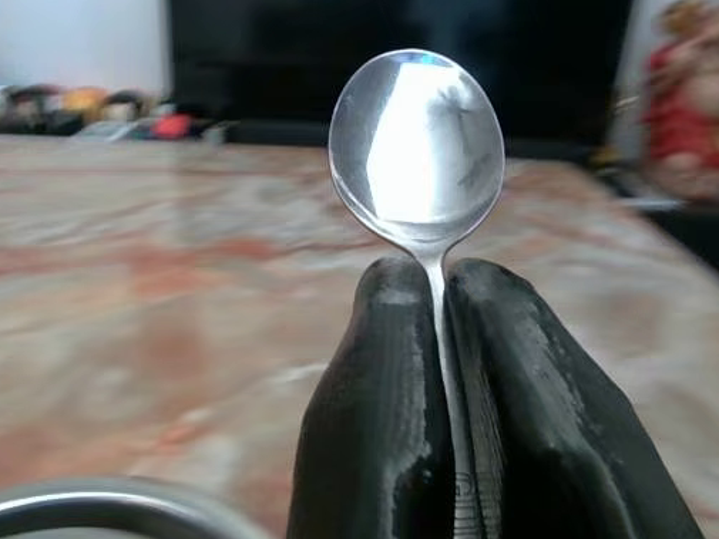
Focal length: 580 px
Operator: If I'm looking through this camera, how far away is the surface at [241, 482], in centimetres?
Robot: 26.0 centimetres
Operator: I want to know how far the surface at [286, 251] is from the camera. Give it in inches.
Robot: 18.9 inches
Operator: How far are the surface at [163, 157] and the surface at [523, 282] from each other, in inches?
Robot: 32.7 inches
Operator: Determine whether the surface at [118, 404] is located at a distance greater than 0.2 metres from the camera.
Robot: yes
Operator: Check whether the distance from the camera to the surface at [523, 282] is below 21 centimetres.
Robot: yes
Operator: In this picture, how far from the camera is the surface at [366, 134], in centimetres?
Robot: 12.6 centimetres
